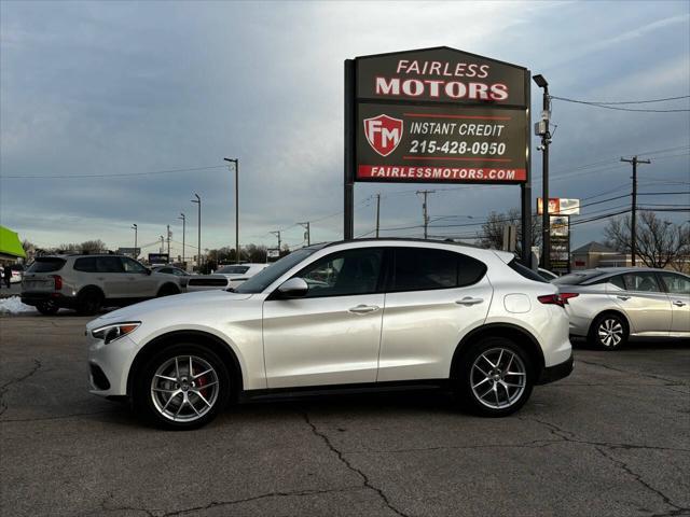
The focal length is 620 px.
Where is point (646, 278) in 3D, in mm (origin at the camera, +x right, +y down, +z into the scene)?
(5579, 369, 11531)

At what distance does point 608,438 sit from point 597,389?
222cm

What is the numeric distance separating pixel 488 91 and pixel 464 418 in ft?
43.3

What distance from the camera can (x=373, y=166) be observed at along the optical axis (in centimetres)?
1669

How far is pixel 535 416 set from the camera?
5.94m

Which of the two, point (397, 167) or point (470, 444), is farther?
point (397, 167)

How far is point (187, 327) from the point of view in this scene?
523 cm

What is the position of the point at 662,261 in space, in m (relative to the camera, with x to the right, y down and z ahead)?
(37.53, 0.32, 73.62)

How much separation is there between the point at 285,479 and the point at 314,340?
1469 mm

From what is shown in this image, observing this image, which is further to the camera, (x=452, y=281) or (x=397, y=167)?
(x=397, y=167)

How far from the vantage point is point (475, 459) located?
4.59m

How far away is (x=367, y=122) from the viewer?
656 inches

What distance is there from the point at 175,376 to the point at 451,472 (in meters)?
2.41

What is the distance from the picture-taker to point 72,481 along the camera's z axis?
4.12 meters

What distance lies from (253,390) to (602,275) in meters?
8.46

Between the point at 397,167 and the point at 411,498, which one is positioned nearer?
the point at 411,498

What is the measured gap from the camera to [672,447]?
16.2ft

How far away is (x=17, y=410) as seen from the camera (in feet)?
20.0

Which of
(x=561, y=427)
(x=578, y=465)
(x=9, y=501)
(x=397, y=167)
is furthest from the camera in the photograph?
(x=397, y=167)

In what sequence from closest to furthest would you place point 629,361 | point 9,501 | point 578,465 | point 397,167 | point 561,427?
point 9,501, point 578,465, point 561,427, point 629,361, point 397,167

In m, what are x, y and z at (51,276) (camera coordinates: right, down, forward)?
(-8.49, 0.51, 18.00)

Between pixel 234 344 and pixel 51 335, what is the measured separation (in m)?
9.20

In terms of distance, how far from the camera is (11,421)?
568cm
